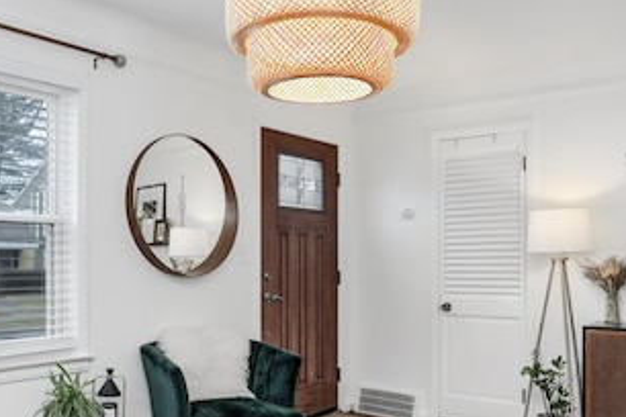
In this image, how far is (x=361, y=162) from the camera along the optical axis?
5.56m

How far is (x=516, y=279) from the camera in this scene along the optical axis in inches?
186

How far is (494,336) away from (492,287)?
1.16ft

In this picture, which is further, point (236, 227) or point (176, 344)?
point (236, 227)

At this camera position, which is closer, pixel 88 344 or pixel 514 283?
pixel 88 344

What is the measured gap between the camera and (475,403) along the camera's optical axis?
4.83 m

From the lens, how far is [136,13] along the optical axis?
3.70 metres

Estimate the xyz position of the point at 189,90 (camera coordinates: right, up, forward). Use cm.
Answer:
(-75, 70, 406)

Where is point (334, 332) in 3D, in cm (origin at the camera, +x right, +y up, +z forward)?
(17, -100, 528)

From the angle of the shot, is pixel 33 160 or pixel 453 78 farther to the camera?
pixel 453 78

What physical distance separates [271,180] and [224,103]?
0.65 m

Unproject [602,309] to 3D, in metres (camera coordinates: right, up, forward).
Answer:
(1.89, -0.67, 4.40)

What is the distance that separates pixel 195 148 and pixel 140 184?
1.63 feet

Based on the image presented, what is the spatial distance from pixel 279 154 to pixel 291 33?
2904 millimetres

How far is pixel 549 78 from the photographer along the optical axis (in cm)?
471

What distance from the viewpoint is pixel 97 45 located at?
140 inches

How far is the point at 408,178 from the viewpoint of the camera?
5.28 m

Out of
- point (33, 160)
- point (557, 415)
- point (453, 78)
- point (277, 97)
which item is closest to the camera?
point (277, 97)

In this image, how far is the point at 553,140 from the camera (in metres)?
4.68

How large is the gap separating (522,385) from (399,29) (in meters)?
3.48

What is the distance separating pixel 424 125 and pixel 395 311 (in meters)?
1.46

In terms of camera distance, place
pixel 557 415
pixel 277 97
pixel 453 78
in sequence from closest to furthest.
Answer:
pixel 277 97
pixel 557 415
pixel 453 78

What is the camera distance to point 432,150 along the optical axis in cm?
518
